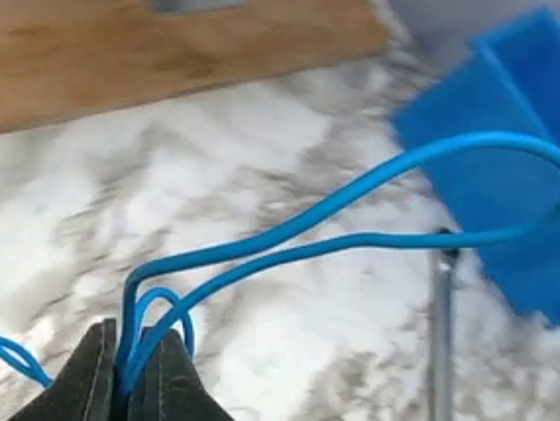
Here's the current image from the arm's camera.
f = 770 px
farther from camera: the point at (329, 187) or the point at (262, 329)? Answer: point at (329, 187)
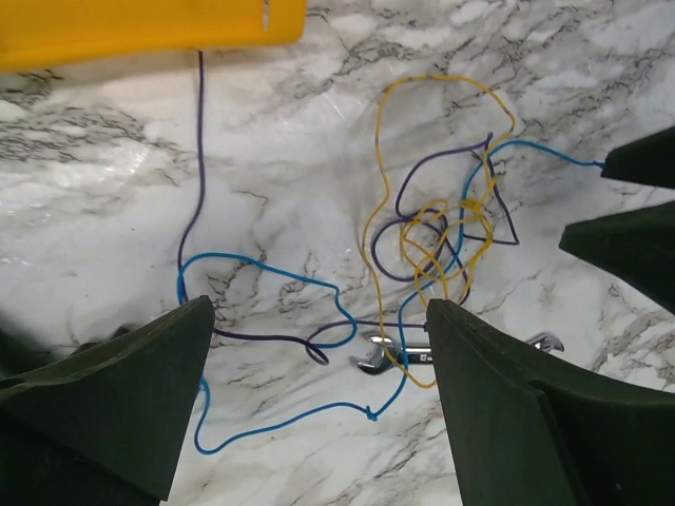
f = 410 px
farther from camera: the point at (461, 170) or the point at (515, 342)? Answer: point at (461, 170)
